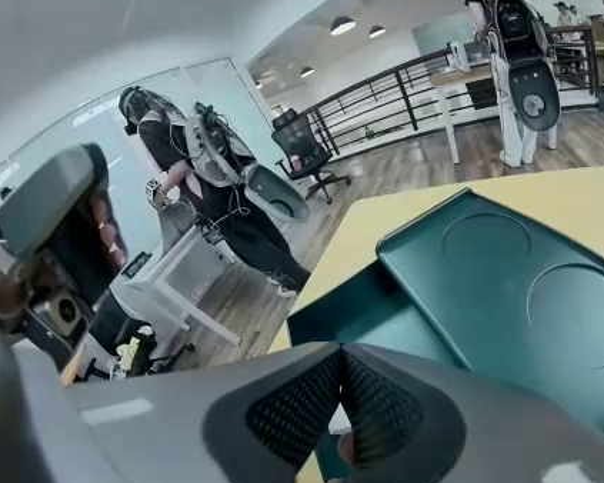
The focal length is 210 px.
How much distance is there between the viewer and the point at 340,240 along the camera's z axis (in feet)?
1.373

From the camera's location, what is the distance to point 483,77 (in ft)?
3.173

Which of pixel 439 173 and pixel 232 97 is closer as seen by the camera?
pixel 439 173

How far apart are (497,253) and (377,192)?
6.219ft

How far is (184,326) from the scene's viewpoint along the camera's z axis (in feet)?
6.615

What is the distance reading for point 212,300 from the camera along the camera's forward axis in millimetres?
2178

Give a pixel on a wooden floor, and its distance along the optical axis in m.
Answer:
(397, 182), 1.831 m

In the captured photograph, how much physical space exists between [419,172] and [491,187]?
5.753ft

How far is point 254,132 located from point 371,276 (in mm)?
3407

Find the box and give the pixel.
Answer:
(357, 322)

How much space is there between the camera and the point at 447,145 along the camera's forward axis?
1.843 metres

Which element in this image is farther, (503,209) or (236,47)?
(236,47)

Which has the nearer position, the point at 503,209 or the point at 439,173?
the point at 503,209

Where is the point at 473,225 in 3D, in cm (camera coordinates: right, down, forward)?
(16.9, -1.6, 17.3)

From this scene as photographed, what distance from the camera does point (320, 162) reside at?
218.2 cm

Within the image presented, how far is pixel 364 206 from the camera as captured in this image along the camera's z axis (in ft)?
1.494

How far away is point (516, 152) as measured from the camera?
1.025 m

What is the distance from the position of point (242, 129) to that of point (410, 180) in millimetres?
2436

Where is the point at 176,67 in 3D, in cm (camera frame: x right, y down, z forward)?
(-163.6, -207.5, 211.0)
